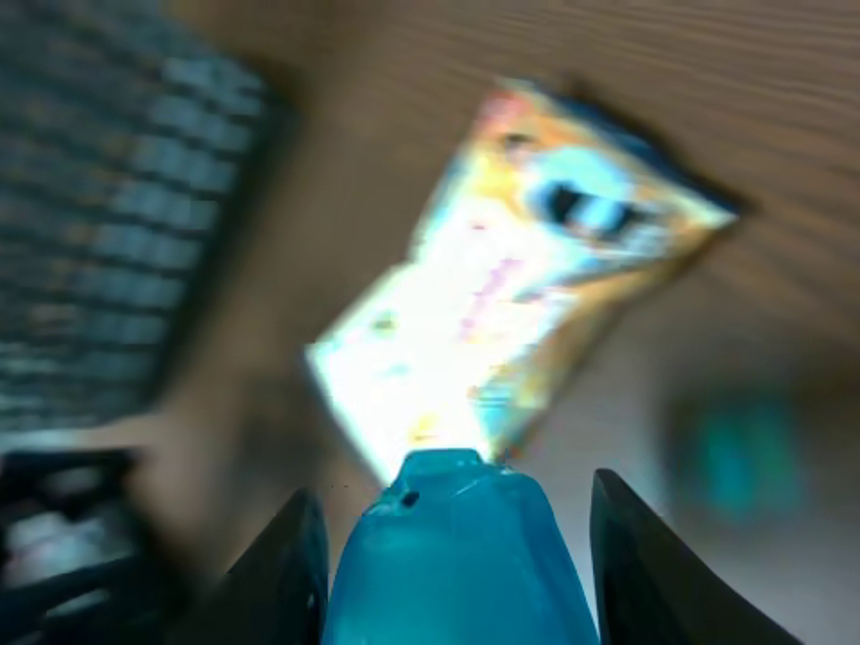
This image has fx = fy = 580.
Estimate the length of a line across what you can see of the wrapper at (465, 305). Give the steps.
Physical size ≈ 21.7 cm
Endpoints: (346, 428), (632, 135)
Size in pixels = √((632 - 346)² + (428 - 135)²) = 409 px
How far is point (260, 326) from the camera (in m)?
0.468
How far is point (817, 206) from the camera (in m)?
0.230
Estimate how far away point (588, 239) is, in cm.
25.1
